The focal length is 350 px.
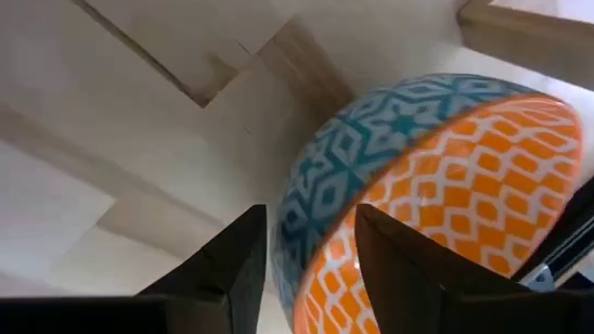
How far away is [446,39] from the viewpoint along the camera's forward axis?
15.1 cm

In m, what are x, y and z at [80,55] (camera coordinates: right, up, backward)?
(-0.063, 0.032, -0.100)

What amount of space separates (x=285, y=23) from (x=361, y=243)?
3.00 inches

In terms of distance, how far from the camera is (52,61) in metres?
0.098

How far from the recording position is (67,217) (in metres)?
0.124

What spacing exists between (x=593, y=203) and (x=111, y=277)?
35.5cm

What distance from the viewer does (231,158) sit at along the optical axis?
138mm

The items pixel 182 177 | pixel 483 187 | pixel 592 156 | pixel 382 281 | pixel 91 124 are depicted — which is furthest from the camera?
pixel 592 156

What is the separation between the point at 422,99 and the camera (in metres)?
0.098

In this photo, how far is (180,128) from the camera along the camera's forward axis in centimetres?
12.4

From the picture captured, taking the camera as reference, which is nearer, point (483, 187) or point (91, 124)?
point (91, 124)

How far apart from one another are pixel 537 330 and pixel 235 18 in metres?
0.108

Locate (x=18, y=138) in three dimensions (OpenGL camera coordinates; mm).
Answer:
(-85, 9, -104)

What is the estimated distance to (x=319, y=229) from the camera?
0.304 feet

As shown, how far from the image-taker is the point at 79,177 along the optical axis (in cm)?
11.8

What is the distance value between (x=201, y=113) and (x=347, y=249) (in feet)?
0.284

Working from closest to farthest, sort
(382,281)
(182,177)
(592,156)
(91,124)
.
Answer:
1. (382,281)
2. (91,124)
3. (182,177)
4. (592,156)

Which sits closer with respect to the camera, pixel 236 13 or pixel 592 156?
pixel 236 13

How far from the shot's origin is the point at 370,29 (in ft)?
0.440

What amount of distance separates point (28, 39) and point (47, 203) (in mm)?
55

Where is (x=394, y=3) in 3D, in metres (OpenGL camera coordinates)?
(0.036, 0.061, -0.133)

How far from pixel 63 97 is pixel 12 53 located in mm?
16

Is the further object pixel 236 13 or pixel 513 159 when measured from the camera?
pixel 513 159
